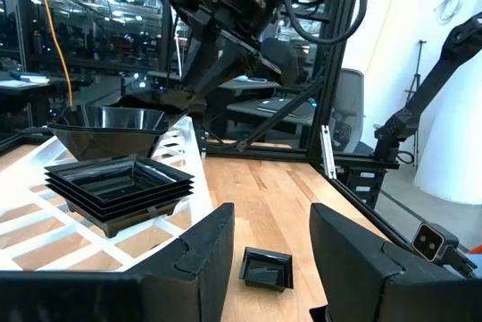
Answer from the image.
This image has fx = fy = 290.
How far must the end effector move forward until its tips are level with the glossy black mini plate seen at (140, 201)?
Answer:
roughly 4.5 centimetres
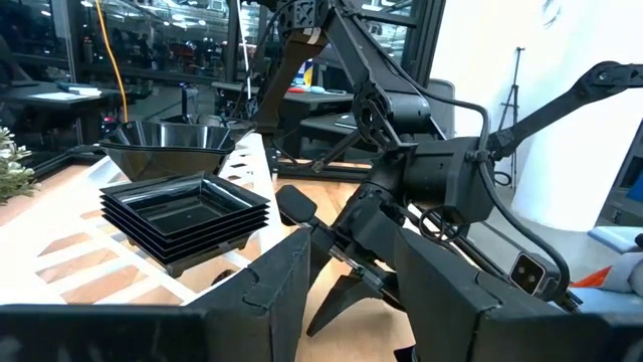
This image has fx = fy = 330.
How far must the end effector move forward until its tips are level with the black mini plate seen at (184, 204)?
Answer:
roughly 7.8 centimetres
